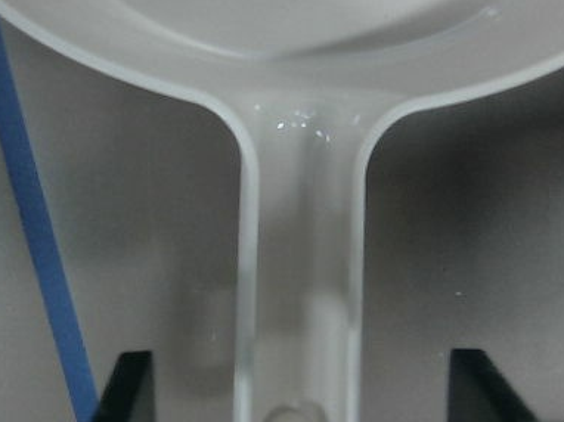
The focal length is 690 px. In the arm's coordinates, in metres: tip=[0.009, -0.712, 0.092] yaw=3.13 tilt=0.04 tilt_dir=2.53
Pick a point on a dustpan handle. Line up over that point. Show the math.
Dustpan handle: at (303, 300)
Spot straight below the gripper: (299, 348)
Error right in the picture ≈ 0.002 m
Error up in the picture ≈ 0.011 m
Picture right, in the arm's axes = (cos(yaw), sin(yaw)) = (cos(3.13), sin(3.13)) = (-1.000, 0.012)
Picture up, in the arm's axes = (-sin(yaw), cos(yaw)) = (-0.012, -1.000)
Move = error right · picture right + error up · picture up = 0.002 · (-1.000, 0.012) + 0.011 · (-0.012, -1.000) = (-0.002, -0.011) m
New position = tip + move = (0.009, -0.712) + (-0.002, -0.011) = (0.007, -0.723) m
Distance to move = √((-0.002)² + (-0.011)²) = 0.011 m
Lined up already (within 0.02 m)? 0.011 < 0.02, so yes
